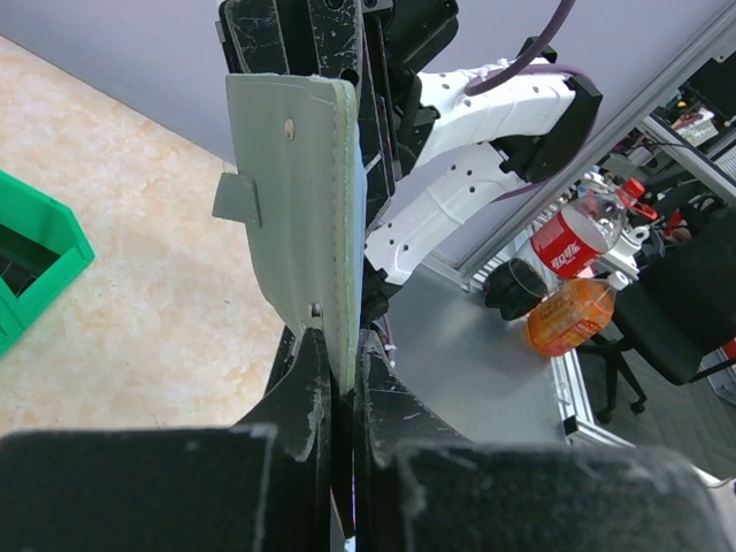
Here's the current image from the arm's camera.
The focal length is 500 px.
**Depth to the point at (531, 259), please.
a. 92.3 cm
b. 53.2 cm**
a

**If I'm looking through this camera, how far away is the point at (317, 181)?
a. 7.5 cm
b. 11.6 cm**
b

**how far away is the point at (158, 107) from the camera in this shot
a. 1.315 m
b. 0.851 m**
b

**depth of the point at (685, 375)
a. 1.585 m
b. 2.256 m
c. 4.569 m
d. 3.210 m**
b

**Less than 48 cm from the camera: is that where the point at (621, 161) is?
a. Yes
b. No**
b

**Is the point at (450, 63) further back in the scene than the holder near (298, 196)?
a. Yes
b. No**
a

